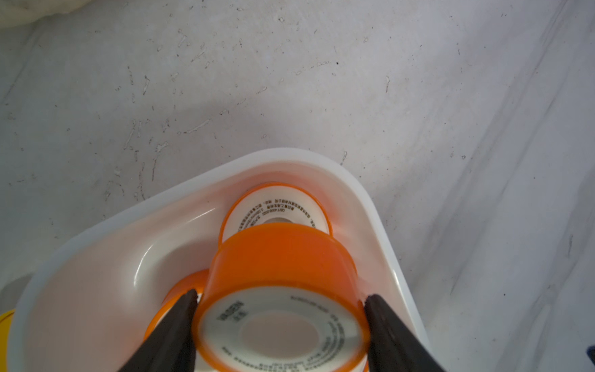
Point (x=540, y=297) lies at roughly twenty-two centimetres from the camera.
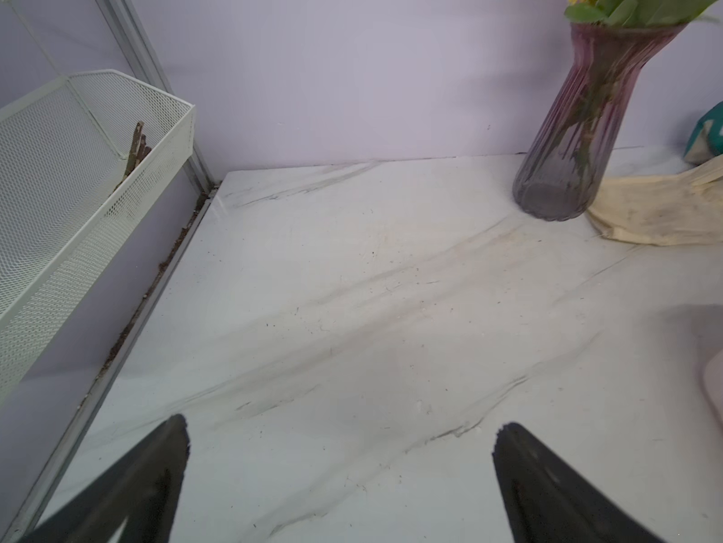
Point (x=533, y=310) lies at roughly thirty-six centimetres from the camera.
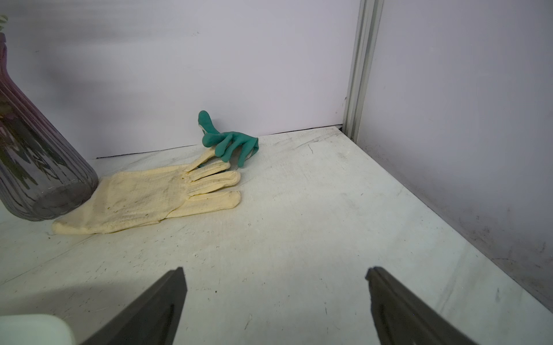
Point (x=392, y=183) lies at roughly thirty-three centimetres from the camera.
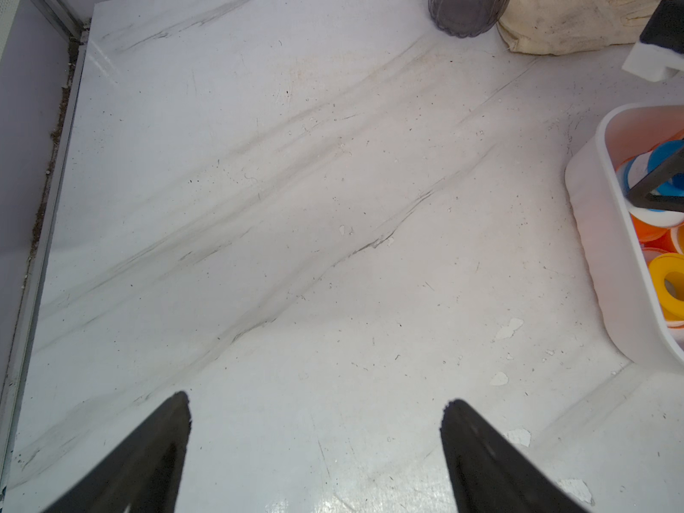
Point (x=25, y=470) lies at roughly twenty-six centimetres from the camera.
